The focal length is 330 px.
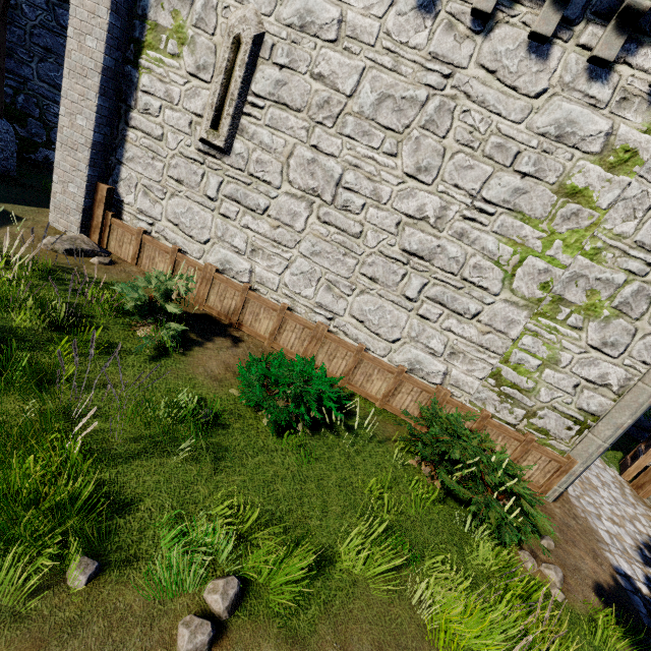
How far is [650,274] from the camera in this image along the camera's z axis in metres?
5.70

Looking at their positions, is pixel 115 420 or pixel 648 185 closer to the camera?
pixel 115 420

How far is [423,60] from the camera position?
571 cm

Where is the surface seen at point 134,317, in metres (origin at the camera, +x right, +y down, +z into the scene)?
(-3.70, -0.15, 6.31)

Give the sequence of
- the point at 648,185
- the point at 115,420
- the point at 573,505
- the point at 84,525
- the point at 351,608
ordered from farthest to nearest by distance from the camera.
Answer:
the point at 573,505 > the point at 648,185 > the point at 115,420 > the point at 351,608 > the point at 84,525

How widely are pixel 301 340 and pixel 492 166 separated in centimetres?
513

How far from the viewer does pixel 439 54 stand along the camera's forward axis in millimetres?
5629

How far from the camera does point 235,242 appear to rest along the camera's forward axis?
7.57 meters

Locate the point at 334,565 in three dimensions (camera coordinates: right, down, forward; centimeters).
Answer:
(11, 292, 396)

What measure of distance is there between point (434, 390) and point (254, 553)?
4850 mm

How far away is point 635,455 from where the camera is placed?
10414 mm

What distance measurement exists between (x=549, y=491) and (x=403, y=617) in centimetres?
514

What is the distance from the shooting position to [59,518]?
10.0 feet

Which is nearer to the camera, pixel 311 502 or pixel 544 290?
pixel 311 502

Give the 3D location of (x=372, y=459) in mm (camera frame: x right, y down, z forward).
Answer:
(861, 2434, 5922)

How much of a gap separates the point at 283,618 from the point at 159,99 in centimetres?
933

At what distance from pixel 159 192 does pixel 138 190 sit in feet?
1.89

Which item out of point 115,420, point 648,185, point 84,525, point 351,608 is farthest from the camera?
point 648,185

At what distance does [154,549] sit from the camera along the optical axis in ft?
10.3

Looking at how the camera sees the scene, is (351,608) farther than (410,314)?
No

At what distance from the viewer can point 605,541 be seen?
671cm

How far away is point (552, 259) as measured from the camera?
19.8ft

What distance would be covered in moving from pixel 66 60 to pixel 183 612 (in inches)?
394
